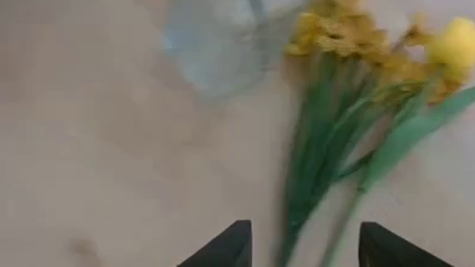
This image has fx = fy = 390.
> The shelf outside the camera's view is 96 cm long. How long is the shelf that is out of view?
96 cm
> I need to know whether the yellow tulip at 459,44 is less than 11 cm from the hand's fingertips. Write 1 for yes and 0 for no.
0
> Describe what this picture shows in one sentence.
A blurry close view of yellow and orange-yellow flowers with green stems lying on a pale surface, near a clear container, with dark gripper fingers at the bottom edge.
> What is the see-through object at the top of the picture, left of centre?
A clear container
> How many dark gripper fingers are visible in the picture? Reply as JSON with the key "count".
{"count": 2}
